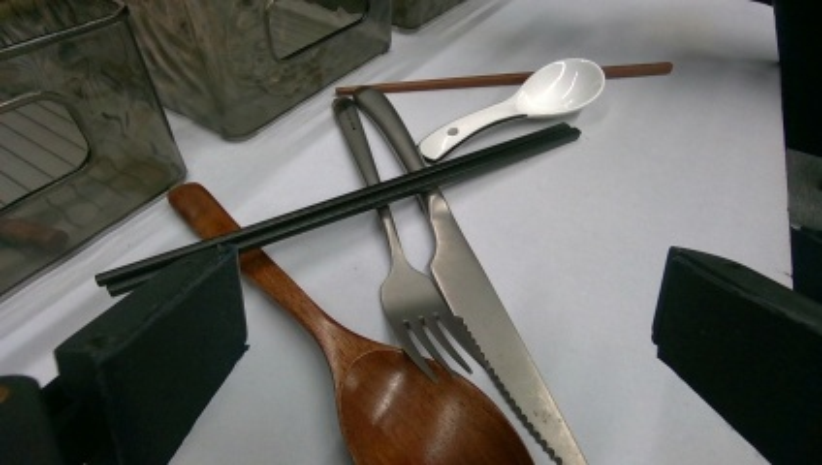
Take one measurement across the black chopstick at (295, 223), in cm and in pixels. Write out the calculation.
Physical span ≈ 23.5 cm
Edge pixels: (102, 286), (578, 131)
Apparent span = √((578 − 102)² + (286 − 131)²) = 501 px
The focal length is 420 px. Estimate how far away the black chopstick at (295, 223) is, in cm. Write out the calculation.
Distance from the camera = focal length × physical span / apparent span = 420 × 23.5 / 501 = 19.7 cm
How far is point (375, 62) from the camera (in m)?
0.29
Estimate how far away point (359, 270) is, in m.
0.17
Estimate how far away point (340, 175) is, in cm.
21.0
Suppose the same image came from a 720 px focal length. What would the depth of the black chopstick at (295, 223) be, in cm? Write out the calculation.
Distance from the camera = focal length × physical span / apparent span = 720 × 23.5 / 501 = 33.8 cm
